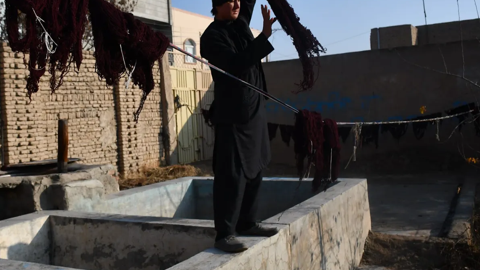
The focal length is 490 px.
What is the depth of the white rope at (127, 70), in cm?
331.4
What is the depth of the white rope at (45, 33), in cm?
291.8
